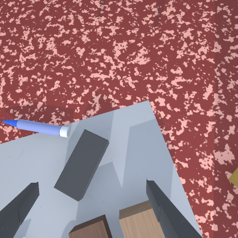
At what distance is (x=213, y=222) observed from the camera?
0.227 m

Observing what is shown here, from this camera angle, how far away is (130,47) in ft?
1.000

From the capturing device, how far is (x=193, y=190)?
0.780 feet

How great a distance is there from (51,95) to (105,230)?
21.2cm

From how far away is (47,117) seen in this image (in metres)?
0.268

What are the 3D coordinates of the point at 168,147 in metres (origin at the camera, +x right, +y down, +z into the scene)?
(0.071, 0.041, 0.254)

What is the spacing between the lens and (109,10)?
33.1cm

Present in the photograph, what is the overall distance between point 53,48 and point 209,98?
0.917ft

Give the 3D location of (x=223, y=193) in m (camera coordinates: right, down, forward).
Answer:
(0.137, 0.098, 0.237)

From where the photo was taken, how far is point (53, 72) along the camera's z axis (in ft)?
0.959

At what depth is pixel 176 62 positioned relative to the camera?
29.5 centimetres

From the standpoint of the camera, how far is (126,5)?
33.3 cm

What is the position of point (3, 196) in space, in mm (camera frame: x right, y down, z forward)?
(-167, 111, 234)

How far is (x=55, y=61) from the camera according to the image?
29.9 cm
